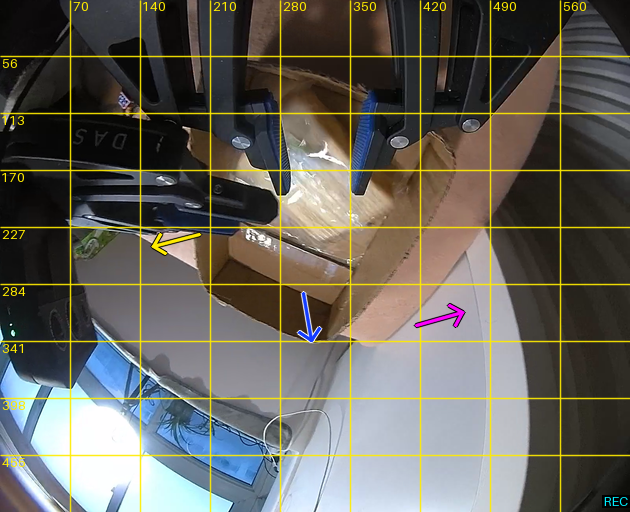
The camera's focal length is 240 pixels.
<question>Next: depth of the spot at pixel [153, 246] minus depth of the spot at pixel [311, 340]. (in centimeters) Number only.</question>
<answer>59.2</answer>
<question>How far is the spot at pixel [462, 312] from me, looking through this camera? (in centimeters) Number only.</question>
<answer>19.6</answer>
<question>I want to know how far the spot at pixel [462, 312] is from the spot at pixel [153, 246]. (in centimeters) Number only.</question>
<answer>109.0</answer>
